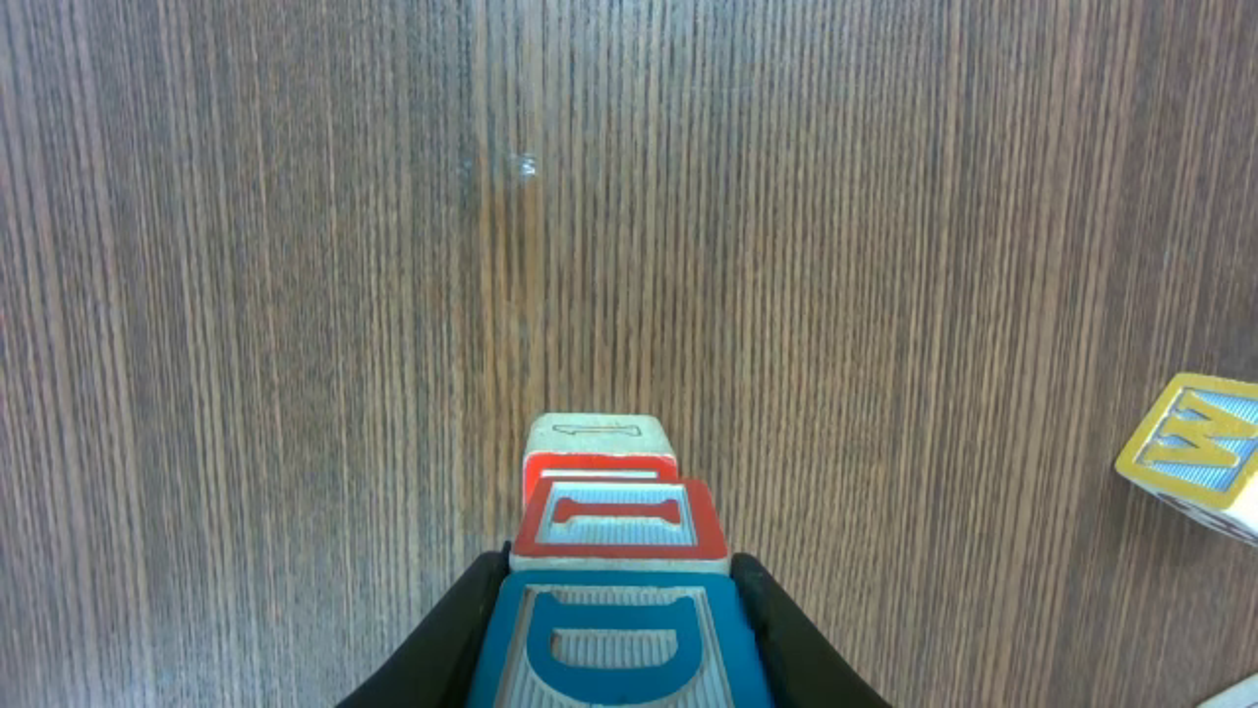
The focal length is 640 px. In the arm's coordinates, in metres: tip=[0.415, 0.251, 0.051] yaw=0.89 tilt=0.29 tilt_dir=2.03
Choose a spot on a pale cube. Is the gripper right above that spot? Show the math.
Pale cube: pixel (598, 431)
Where the gripper would land: (593, 455)
Error right in the image ≈ 0.000 m
Error up in the image ≈ 0.010 m
Image right, in the arm's axes = (cos(yaw), sin(yaw)) = (cos(0.89), sin(0.89)) = (0.629, 0.777)
Image up, in the arm's axes = (-sin(yaw), cos(yaw)) = (-0.777, 0.629)
Move = error right · image right + error up · image up = 0.000 · (0.629, 0.777) + 0.010 · (-0.777, 0.629) = (-0.008, 0.006) m
New position = tip + move = (0.415, 0.251) + (-0.008, 0.006) = (0.407, 0.257) m
Length of the move = √((-0.008)² + 0.006²) = 0.010 m
Lined up (within 0.02 m)? 0.010 < 0.02, so yes
